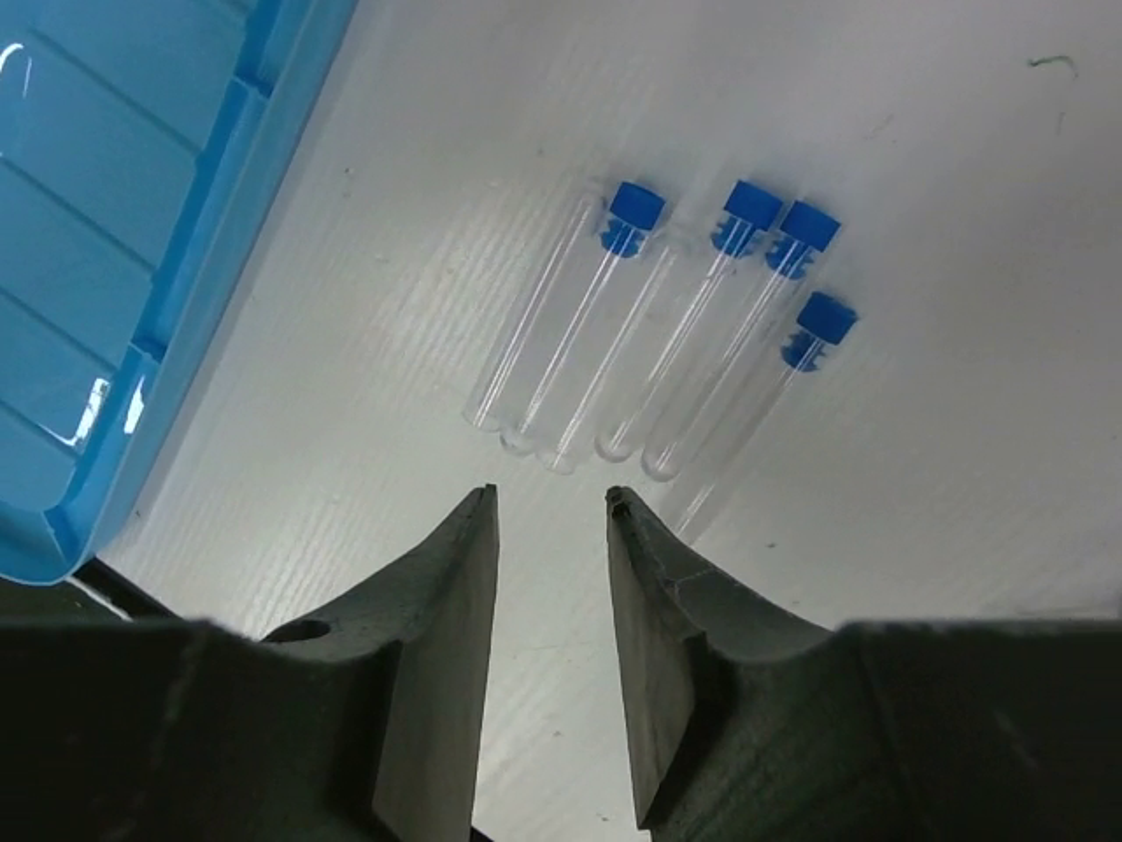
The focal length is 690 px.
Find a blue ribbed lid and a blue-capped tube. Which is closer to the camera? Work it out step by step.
Blue ribbed lid: at (824, 316), depth ≈ 17.1 cm
Blue-capped tube: at (714, 472), depth ≈ 20.1 cm
Depths: 17.1 < 20.1
Closer to the camera: blue ribbed lid
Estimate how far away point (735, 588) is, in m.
0.09
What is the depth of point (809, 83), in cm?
16.4
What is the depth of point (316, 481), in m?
0.23
